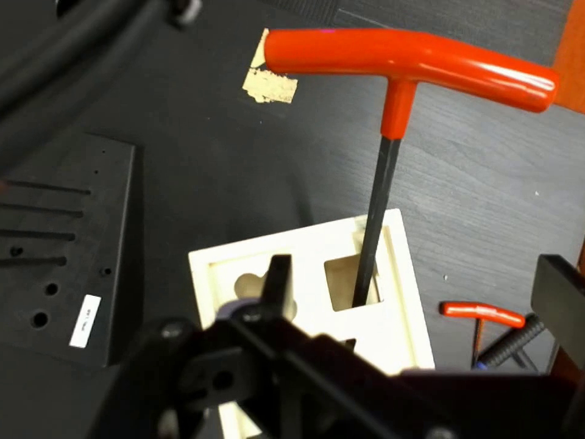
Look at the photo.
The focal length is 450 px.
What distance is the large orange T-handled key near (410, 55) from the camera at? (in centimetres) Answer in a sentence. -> The distance from the camera to the large orange T-handled key near (410, 55) is 18.3cm.
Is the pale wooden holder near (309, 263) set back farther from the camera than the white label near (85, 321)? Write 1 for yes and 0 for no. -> 0
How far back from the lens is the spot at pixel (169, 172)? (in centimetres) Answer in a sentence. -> The camera is separated from the spot at pixel (169, 172) by 43.0cm.
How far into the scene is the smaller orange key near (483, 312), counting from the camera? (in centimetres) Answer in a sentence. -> The camera's distance to the smaller orange key near (483, 312) comes out to 40.4cm.
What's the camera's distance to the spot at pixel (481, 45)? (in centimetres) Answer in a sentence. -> Measured from the camera, the spot at pixel (481, 45) is 117.8cm away.
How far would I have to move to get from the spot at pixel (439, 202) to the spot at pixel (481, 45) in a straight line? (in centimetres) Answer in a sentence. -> The vector from the spot at pixel (439, 202) to the spot at pixel (481, 45) has a length of 95.8cm.
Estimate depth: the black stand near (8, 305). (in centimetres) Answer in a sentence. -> The distance between the lens and the black stand near (8, 305) is 38.9cm.
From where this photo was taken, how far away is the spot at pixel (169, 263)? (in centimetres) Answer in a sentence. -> The spot at pixel (169, 263) lies at roughly 42.7cm from the camera.
